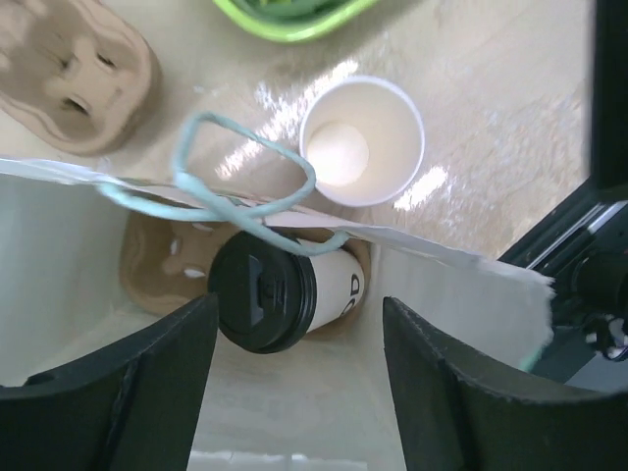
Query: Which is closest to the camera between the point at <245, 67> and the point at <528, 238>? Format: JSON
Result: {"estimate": "point at <245, 67>"}
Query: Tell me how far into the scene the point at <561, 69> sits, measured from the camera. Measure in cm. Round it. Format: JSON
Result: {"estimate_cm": 39}
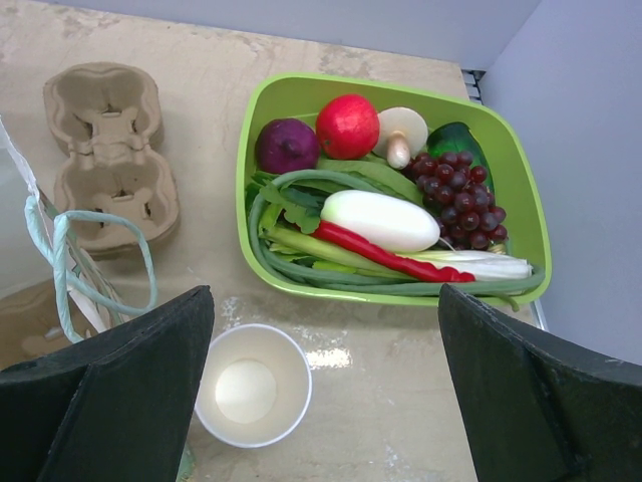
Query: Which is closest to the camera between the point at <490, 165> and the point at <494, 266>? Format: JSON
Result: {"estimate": "point at <494, 266>"}
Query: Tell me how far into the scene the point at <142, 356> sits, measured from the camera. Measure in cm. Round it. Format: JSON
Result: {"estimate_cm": 9}
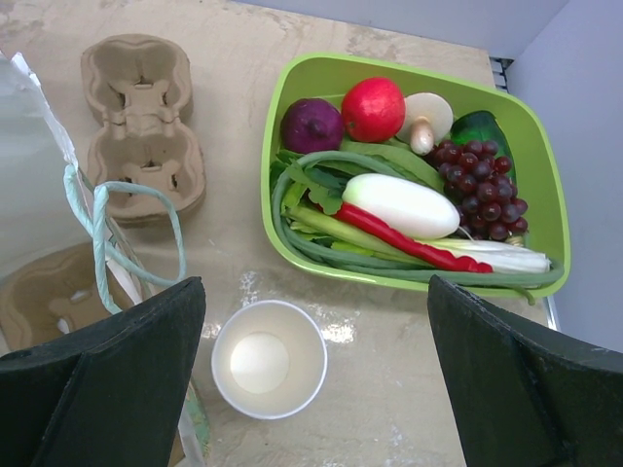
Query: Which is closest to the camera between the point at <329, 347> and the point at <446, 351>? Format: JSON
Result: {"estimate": "point at <446, 351>"}
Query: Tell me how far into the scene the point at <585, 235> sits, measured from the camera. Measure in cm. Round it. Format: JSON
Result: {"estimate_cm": 51}
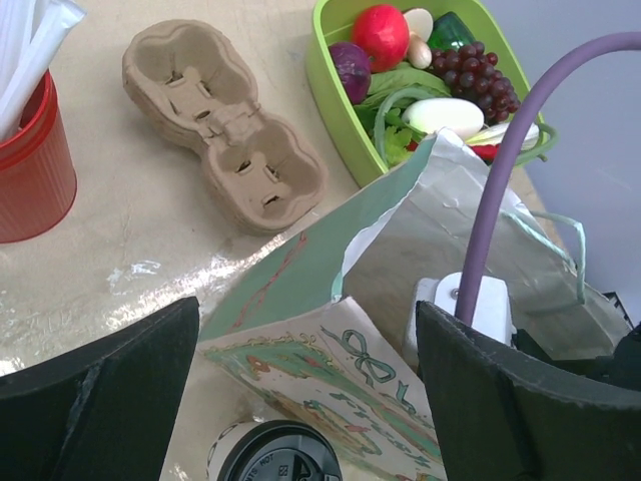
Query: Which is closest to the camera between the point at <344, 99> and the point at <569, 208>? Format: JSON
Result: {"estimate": "point at <344, 99>"}
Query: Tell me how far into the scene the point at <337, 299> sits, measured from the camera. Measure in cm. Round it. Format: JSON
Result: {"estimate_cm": 15}
